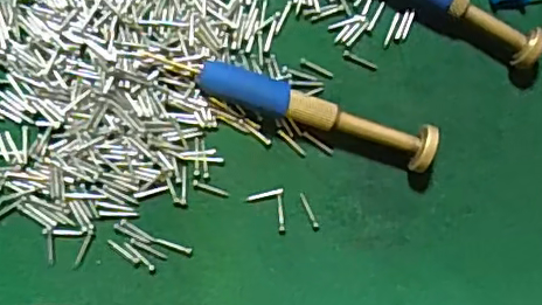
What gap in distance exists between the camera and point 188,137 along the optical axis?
219 millimetres

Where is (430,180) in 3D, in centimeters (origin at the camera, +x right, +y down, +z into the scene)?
(5.5, 1.0, 23.0)

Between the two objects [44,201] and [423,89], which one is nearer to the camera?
[44,201]

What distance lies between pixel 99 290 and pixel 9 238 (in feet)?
0.105

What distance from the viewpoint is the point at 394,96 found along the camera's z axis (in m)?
0.233

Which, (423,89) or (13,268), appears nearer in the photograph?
(13,268)

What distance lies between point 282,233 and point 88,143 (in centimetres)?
6.8

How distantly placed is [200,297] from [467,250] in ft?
0.298

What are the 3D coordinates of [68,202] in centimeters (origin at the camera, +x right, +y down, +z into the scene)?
(-6.4, 1.6, 21.2)

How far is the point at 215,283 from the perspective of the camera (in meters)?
0.216

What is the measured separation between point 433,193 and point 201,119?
0.271 ft

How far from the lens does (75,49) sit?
0.713 feet

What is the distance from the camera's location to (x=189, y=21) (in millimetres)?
223

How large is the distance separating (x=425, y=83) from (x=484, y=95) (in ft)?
0.070

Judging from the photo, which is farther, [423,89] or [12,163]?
[423,89]

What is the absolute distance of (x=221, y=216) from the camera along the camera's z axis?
21.9cm

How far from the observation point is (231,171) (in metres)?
0.221

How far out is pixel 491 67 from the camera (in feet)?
0.781

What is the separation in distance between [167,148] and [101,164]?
0.021 meters

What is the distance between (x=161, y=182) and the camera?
0.216 meters

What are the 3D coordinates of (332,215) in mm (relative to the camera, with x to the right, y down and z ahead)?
(20, 21, 223)
